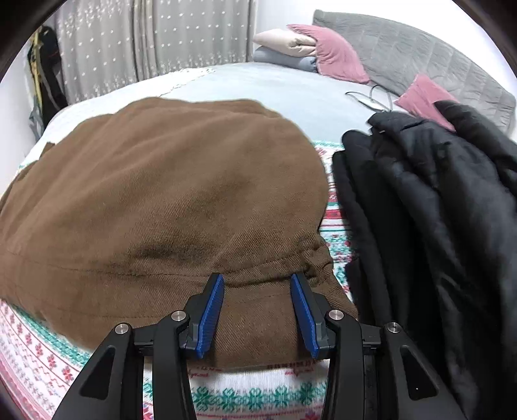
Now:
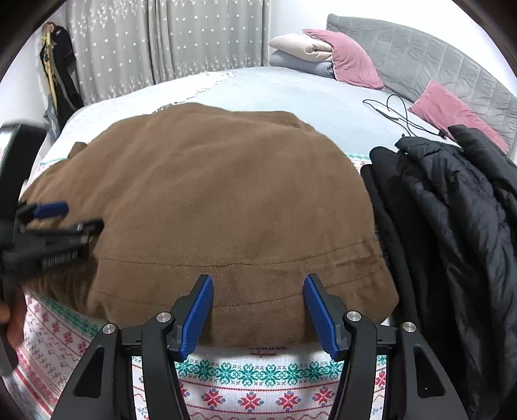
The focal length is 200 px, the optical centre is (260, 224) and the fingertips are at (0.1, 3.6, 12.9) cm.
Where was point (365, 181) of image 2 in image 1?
[336, 169]
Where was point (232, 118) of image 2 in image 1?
[189, 109]
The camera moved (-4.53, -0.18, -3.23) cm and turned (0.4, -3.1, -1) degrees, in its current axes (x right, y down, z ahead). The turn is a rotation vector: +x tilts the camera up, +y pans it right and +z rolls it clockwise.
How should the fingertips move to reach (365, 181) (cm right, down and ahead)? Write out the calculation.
Match in image 1: (336, 169)
Lens distortion: too large to triangulate
Estimated depth ~ 25.8 cm
Right of the camera ~ 15.5 cm
Down from the camera ~ -6.4 cm
Offset = (right, down, depth) - fingertips = (15.5, -6.4, 25.8) - (0.1, 3.6, 12.9) = (15.4, -10.0, 12.9) cm
Is that point where the fingertips would close? no
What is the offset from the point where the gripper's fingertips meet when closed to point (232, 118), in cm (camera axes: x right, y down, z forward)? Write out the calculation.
Match in image 1: (189, 109)
Lens distortion: too large to triangulate
Estimated depth ~ 27.5 cm
Right of the camera ~ -4.2 cm
Down from the camera ~ -16.4 cm
Offset = (right, down, depth) - fingertips = (-4.2, -16.4, 27.5) - (0.1, 3.6, 12.9) = (-4.3, -20.0, 14.6) cm
Is that point where the fingertips would close? no
